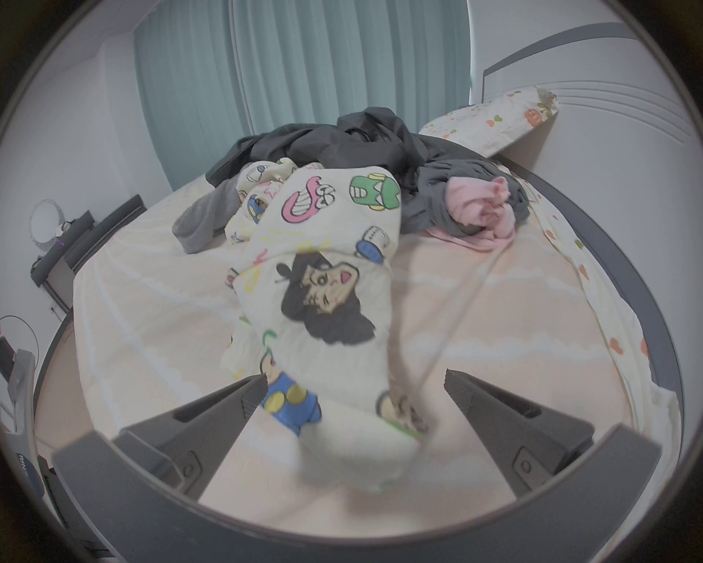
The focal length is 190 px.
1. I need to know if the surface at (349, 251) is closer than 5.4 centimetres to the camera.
no
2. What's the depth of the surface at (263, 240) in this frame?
About 12.4 centimetres from the camera.
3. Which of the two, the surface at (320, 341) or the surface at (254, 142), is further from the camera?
The surface at (254, 142) sits farther back.
